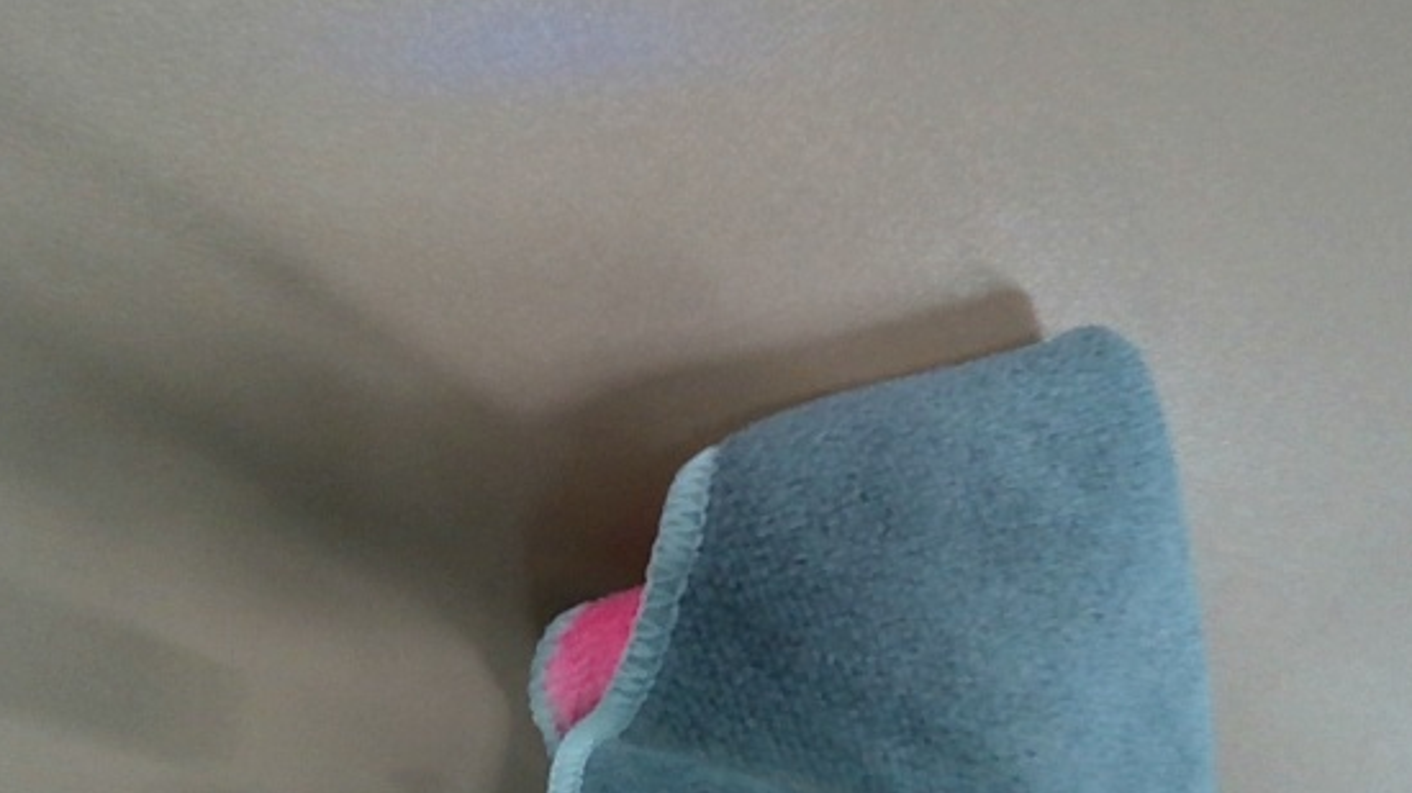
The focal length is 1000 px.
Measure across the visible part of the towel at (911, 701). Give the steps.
Real size ≈ 11.8 cm
Edges: (544, 737), (1206, 673)
Size in pixels = √((1206 - 544)² + (737 - 673)²) = 665 px
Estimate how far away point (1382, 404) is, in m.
0.198
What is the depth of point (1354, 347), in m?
0.191
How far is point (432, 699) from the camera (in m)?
0.171
